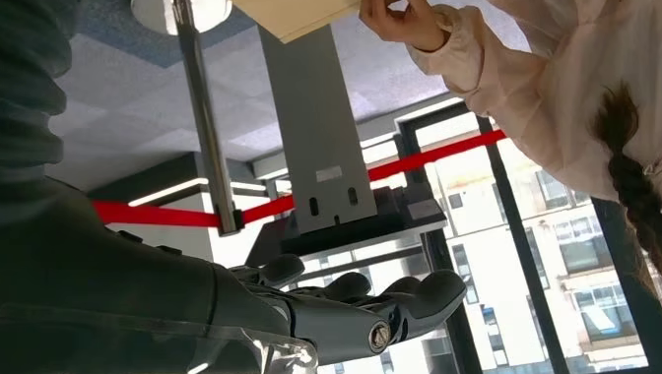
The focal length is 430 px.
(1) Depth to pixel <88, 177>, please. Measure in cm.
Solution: Approx. 325.6 cm
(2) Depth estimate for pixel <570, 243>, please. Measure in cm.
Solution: Approx. 306.5 cm
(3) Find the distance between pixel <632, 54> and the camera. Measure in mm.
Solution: Approx. 634 mm
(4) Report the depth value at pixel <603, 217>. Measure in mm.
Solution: Approx. 2970 mm
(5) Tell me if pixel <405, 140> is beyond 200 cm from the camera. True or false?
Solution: True
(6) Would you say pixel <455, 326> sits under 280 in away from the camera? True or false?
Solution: True
